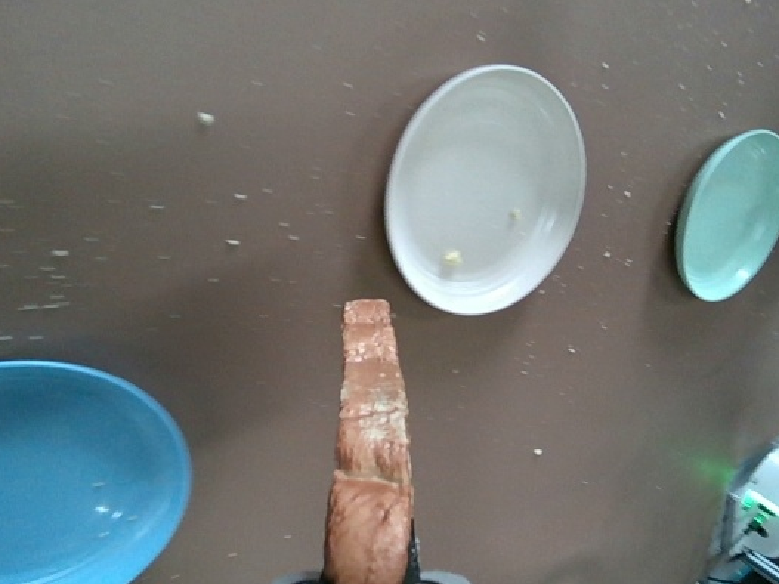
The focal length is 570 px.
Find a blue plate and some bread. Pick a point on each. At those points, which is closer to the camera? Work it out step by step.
Blue plate: at (64, 466), depth ≈ 37.6 cm
Bread: at (373, 494), depth ≈ 12.4 cm
Compare the depths: 12.4 < 37.6
Closer: bread
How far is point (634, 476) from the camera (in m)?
0.80
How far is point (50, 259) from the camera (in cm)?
33.4
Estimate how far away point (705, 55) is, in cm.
56.5
